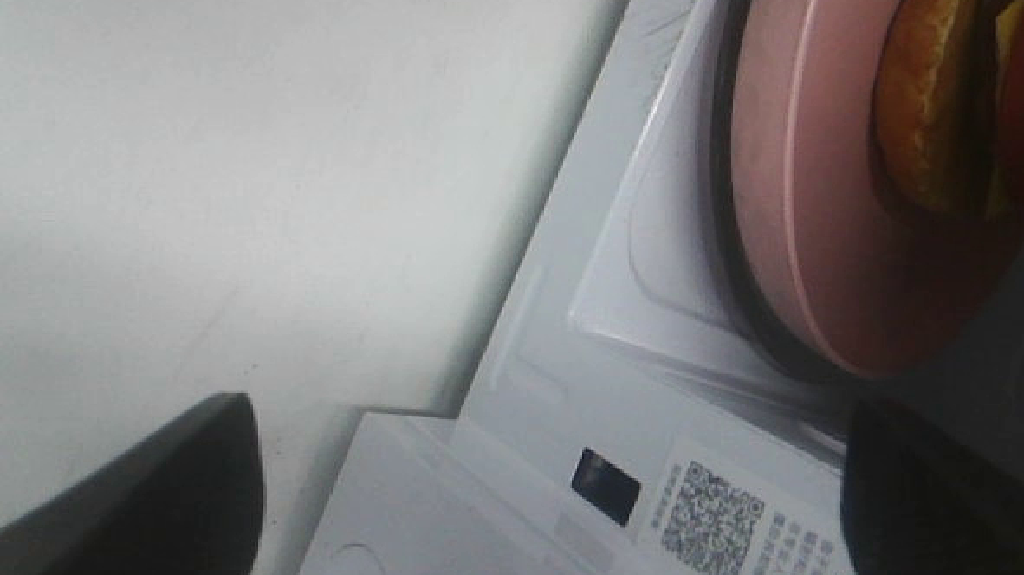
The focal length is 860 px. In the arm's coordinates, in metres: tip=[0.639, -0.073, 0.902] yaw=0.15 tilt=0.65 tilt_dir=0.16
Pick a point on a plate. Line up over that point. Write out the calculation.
Plate: pixel (832, 196)
Where the gripper would land: (213, 196)
Gap right in the picture ≈ 0.199 m
Gap up in the picture ≈ -0.025 m
Picture right, in the arm's axes = (cos(yaw), sin(yaw)) = (cos(0.15), sin(0.15)) = (0.989, 0.149)
Picture up, in the arm's axes = (-sin(yaw), cos(yaw)) = (-0.149, 0.989)
Move = gap right · picture right + gap up · picture up = 0.199 · (0.989, 0.149) + (-0.025) · (-0.149, 0.989) = (0.201, 0.005) m
New position = tip + move = (0.639, -0.073) + (0.201, 0.005) = (0.840, -0.068) m
Length of the move = √(0.201² + 0.005²) = 0.201 m
Already lined up (within 0.02 m)? 0.201 ≥ 0.02, so no
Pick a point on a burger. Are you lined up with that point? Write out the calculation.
Burger: pixel (988, 75)
Where the gripper would land: (213, 196)
Gap right in the picture ≈ 0.229 m
Gap up in the picture ≈ 0.021 m
Picture right, in the arm's axes = (cos(yaw), sin(yaw)) = (cos(0.15), sin(0.15)) = (0.989, 0.149)
Picture up, in the arm's axes = (-sin(yaw), cos(yaw)) = (-0.149, 0.989)
Move = gap right · picture right + gap up · picture up = 0.229 · (0.989, 0.149) + 0.021 · (-0.149, 0.989) = (0.223, 0.055) m
New position = tip + move = (0.639, -0.073) + (0.223, 0.055) = (0.862, -0.018) m
Length of the move = √(0.223² + 0.055²) = 0.230 m
Lined up (within 0.02 m)? 0.230 ≥ 0.02, so no
